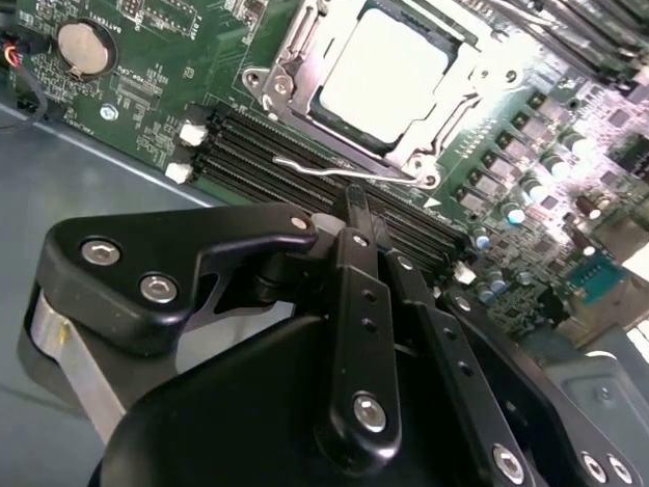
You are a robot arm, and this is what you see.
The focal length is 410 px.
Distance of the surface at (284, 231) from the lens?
10.5 cm.
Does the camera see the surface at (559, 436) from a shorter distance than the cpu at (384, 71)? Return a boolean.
True
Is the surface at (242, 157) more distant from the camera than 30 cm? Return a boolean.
False
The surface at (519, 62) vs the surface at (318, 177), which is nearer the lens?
The surface at (519, 62).
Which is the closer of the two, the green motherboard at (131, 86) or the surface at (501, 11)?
The surface at (501, 11).
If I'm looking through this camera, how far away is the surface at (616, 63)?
16.1 cm.
